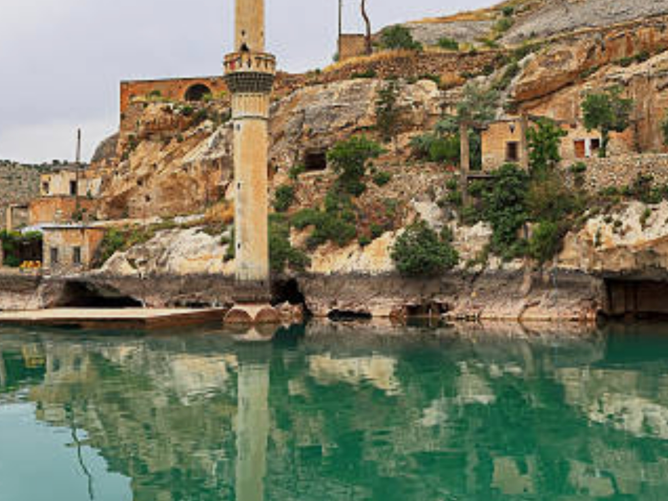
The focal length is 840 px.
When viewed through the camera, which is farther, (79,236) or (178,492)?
(79,236)

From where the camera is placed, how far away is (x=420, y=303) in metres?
31.3

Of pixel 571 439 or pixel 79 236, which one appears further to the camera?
pixel 79 236

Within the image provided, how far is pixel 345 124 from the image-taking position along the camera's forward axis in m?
42.1

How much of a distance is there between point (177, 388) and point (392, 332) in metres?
11.1

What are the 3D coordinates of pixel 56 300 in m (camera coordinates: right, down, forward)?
(-12.45, 2.23, 37.71)

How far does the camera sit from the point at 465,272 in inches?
1198

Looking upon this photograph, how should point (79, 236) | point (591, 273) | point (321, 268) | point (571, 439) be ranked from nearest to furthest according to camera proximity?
point (571, 439), point (591, 273), point (321, 268), point (79, 236)

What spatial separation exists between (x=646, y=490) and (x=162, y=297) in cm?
2734

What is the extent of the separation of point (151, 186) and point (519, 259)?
2342 cm

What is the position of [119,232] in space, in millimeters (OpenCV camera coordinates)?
(-9859, -823, 38589)

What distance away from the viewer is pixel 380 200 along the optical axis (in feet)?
111

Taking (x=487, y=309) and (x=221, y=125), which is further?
(x=221, y=125)

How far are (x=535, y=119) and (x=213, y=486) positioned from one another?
28.5m

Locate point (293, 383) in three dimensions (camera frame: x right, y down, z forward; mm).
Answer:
(-858, 2797, 17879)

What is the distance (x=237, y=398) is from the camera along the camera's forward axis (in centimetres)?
1621

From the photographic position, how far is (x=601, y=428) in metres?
13.0

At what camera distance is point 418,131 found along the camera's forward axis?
136 ft

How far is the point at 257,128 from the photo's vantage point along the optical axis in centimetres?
3322

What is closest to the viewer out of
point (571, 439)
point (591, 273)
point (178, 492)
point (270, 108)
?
point (178, 492)

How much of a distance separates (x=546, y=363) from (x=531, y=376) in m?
1.98

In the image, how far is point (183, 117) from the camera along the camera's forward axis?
4750 centimetres

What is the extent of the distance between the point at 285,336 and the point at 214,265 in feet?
26.2
